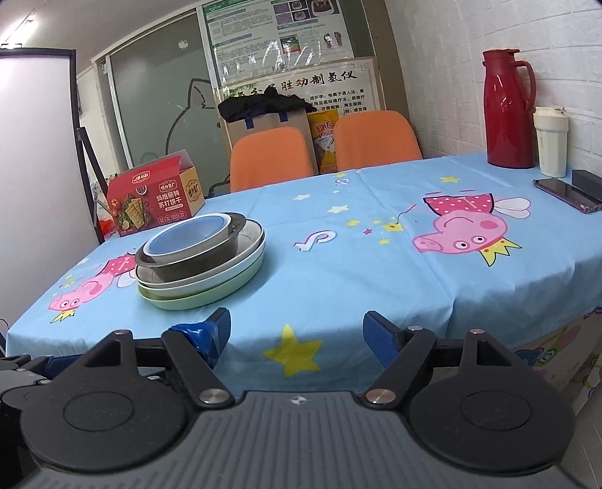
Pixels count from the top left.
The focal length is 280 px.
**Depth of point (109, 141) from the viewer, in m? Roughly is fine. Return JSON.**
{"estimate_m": 1.64}

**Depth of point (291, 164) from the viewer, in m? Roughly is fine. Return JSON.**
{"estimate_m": 1.14}

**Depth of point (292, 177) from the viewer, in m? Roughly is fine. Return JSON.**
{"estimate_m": 1.15}

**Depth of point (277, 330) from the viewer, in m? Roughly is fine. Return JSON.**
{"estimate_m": 0.24}

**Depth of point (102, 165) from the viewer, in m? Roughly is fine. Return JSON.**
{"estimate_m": 1.72}

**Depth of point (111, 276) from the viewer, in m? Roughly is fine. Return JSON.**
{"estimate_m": 0.42}

